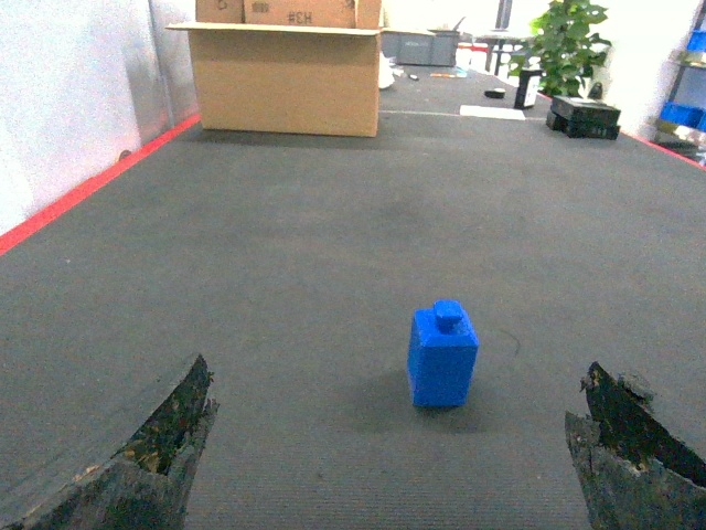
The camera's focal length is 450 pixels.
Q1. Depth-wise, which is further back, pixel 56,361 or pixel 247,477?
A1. pixel 56,361

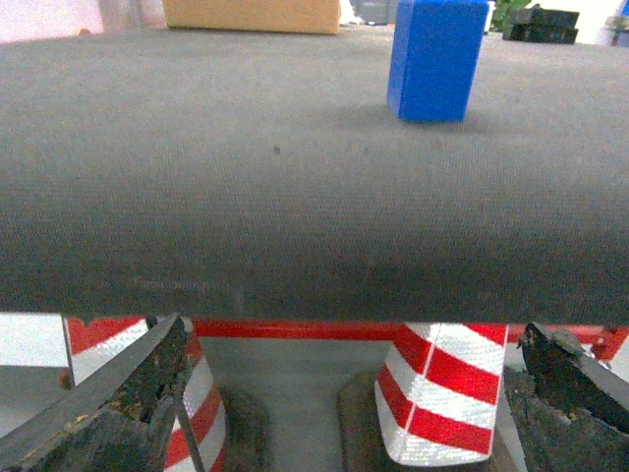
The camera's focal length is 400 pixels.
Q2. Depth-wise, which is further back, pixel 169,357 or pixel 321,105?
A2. pixel 321,105

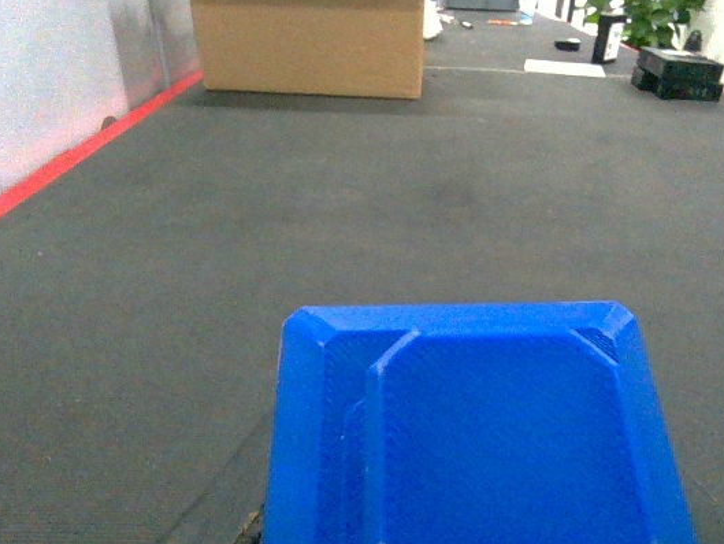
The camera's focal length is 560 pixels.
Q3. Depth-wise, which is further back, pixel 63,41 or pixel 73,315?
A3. pixel 63,41

